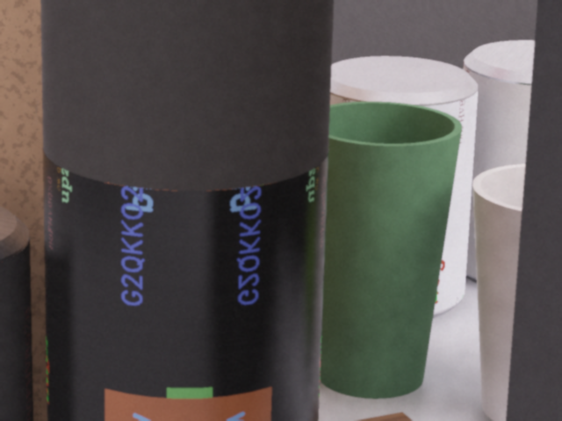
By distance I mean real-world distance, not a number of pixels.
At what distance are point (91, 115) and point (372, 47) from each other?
3438 mm

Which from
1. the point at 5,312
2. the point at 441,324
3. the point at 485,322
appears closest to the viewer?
the point at 5,312

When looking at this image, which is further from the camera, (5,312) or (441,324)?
(441,324)

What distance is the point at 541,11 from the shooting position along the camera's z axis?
1.346 ft

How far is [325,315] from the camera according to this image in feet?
2.439

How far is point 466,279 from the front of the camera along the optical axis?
881mm

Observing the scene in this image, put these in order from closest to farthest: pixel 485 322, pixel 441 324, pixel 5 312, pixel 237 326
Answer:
1. pixel 237 326
2. pixel 5 312
3. pixel 485 322
4. pixel 441 324

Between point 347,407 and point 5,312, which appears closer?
point 5,312

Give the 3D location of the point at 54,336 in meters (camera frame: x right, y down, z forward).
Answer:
(-0.070, 0.039, 0.552)

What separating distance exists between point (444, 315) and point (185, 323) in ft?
1.078

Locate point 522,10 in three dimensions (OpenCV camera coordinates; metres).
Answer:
(0.583, -0.485, 4.326)

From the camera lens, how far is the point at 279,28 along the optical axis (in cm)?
50.6

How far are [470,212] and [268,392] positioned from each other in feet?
1.116

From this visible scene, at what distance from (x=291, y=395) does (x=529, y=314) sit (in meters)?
0.140

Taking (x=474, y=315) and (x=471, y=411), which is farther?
(x=474, y=315)

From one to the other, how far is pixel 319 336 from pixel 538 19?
7.06 inches

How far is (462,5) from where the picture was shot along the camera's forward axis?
4.354m

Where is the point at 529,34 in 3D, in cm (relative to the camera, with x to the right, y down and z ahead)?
(56.7, -40.2, 408.5)

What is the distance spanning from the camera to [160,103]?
50.3 cm

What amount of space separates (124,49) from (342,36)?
11.611ft

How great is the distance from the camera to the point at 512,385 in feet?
1.448

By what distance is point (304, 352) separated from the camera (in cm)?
55.2

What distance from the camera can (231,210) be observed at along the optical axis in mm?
516
